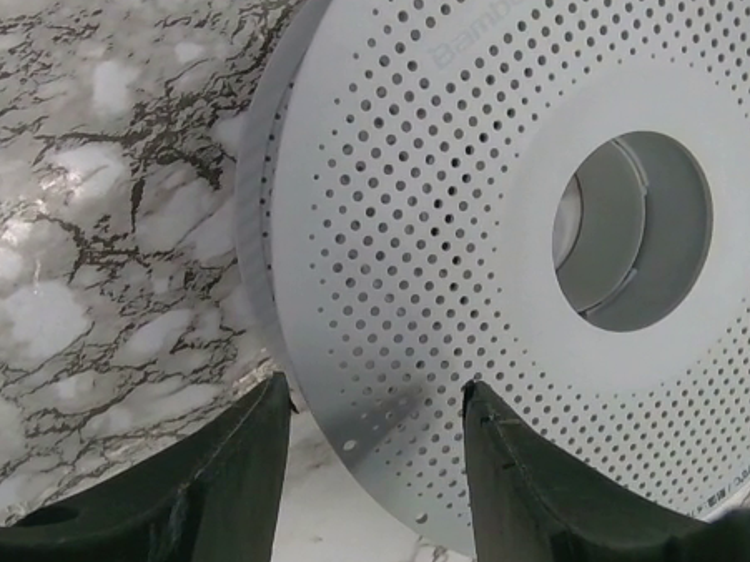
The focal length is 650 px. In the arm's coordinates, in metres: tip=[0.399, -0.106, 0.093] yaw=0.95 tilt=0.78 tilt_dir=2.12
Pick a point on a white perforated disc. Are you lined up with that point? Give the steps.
White perforated disc: pixel (496, 42)
Spot straight below the gripper: (365, 388)
Error right in the image ≈ 0.031 m
Error up in the image ≈ 0.080 m
Image right, in the arm's axes = (cos(yaw), sin(yaw)) = (cos(0.95), sin(0.95)) = (0.582, 0.813)
Image up, in the arm's axes = (-sin(yaw), cos(yaw)) = (-0.813, 0.582)
Move = error right × image right + error up × image up = 0.031 × (0.582, 0.813) + 0.080 × (-0.813, 0.582) = (-0.047, 0.072) m
Goal = tip + move = (0.399, -0.106) + (-0.047, 0.072) = (0.352, -0.034) m
Distance to move = √((-0.047)² + 0.072²) = 0.086 m
Lined up (within 0.02 m)? 0.086 ≥ 0.02, so no
